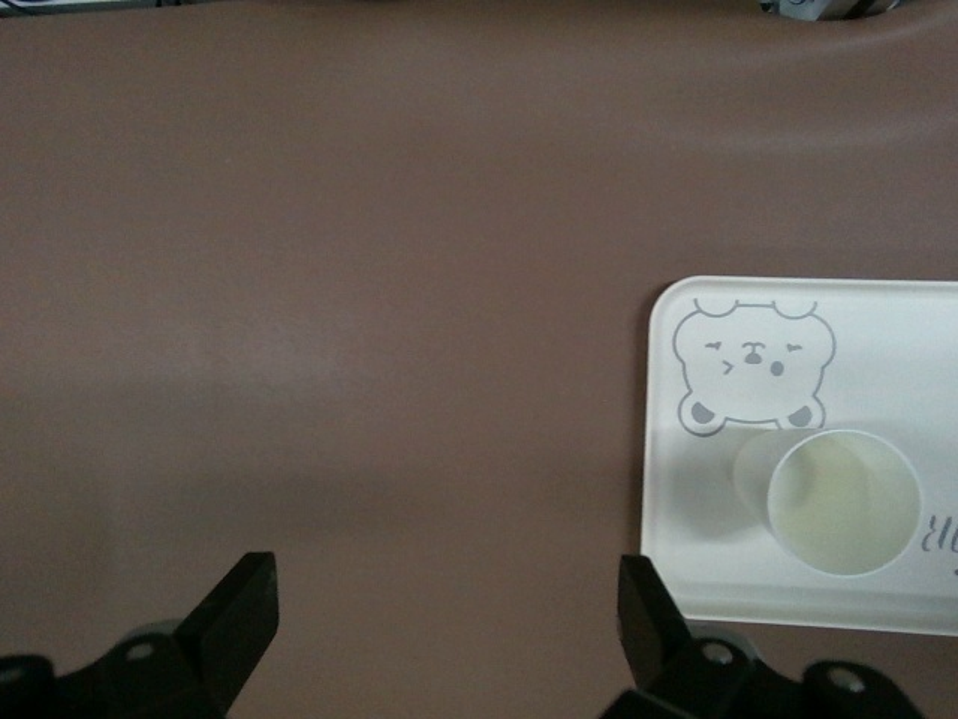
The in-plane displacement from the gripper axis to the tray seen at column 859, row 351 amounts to 10 inches to the right and 2 inches up.
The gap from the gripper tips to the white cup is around 13 inches.
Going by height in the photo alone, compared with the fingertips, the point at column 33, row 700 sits lower.
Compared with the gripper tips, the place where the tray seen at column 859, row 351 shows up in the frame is higher.
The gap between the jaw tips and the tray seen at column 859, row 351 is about 13 inches.
